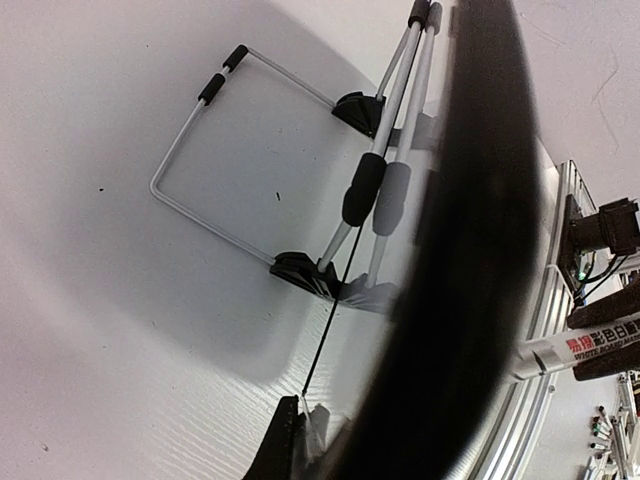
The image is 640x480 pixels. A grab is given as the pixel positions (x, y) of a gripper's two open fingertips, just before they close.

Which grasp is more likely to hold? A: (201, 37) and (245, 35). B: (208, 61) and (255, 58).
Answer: B

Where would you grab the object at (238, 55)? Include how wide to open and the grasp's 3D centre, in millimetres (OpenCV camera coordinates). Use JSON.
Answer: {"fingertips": [[219, 51], [250, 71]], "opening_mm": 33, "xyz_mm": [-64, -144, 255]}

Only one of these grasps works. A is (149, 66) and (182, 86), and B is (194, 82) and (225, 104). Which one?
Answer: B

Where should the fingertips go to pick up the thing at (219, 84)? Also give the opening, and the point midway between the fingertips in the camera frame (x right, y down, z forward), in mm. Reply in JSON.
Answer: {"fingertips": [[194, 81], [228, 102]], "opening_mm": 32, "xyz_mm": [-76, -109, 239]}

